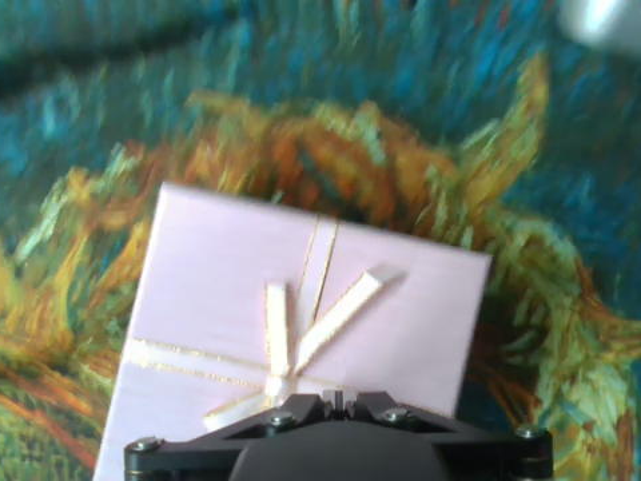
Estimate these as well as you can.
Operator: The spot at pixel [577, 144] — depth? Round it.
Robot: 30 centimetres
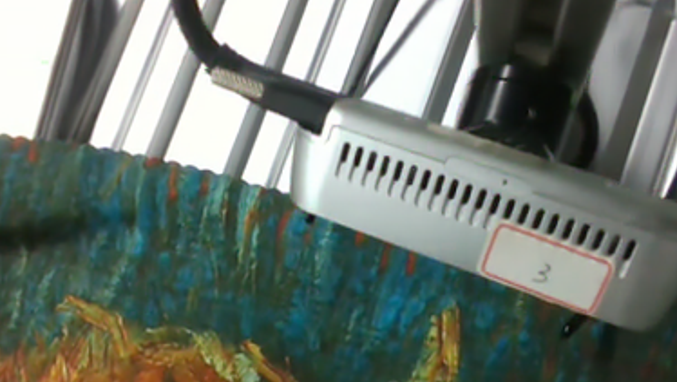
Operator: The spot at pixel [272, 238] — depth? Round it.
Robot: 37 centimetres
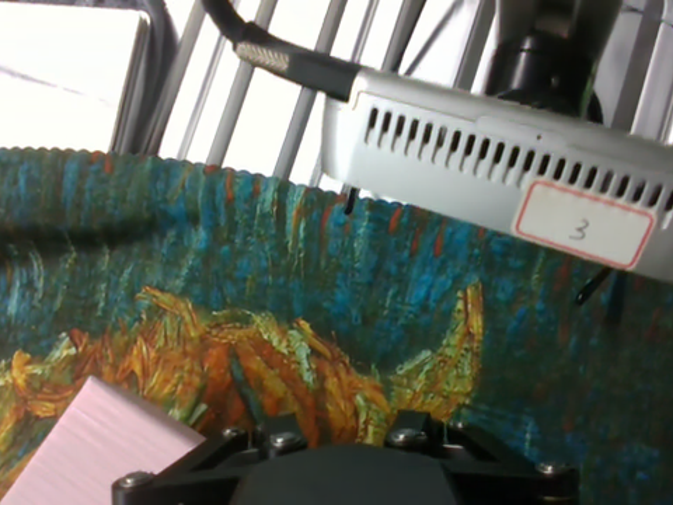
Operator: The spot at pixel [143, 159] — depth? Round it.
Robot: 34 centimetres
